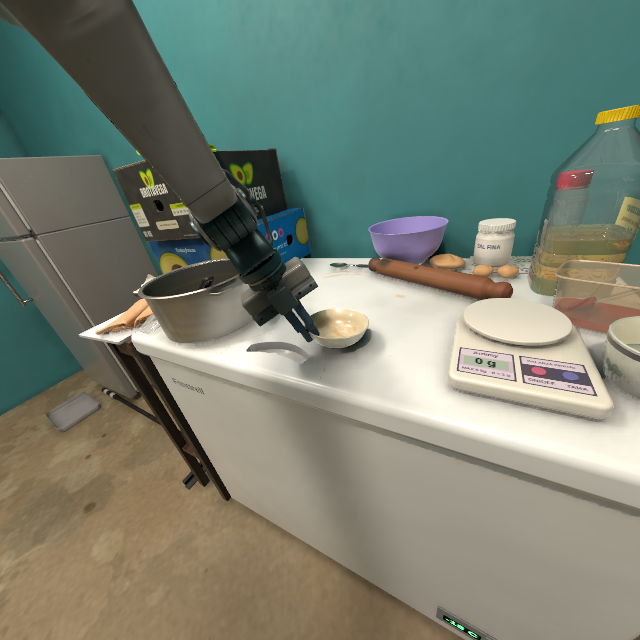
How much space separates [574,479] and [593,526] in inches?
4.53

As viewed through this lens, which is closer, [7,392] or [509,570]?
[509,570]

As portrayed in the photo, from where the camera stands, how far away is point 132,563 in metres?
0.970

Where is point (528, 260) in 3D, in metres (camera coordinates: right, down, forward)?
(0.543, -0.155, 0.688)

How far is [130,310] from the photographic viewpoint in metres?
0.807

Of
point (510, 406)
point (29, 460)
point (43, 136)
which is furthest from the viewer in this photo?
point (43, 136)

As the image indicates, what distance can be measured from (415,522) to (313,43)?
124.5 cm

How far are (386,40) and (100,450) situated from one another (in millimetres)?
2143

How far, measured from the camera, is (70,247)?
1.386 metres

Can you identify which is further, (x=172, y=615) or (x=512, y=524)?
(x=172, y=615)

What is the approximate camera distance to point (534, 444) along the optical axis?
0.284 metres

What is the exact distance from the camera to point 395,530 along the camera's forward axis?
55.8 centimetres

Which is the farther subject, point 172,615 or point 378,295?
point 172,615

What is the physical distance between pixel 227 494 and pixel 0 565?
0.895 metres

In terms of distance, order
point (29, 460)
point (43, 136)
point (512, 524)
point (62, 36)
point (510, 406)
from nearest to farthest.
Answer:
point (62, 36)
point (510, 406)
point (512, 524)
point (29, 460)
point (43, 136)

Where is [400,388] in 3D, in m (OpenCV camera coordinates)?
(0.115, 0.098, 0.378)

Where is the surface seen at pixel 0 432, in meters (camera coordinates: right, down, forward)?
(-2.061, 0.726, 1.705)

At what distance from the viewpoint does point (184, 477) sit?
1235mm

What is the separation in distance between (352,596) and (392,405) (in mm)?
857

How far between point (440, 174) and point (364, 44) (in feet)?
1.326

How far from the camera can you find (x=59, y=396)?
195.0 cm

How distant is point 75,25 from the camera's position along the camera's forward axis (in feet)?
0.447

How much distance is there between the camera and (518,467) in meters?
0.300
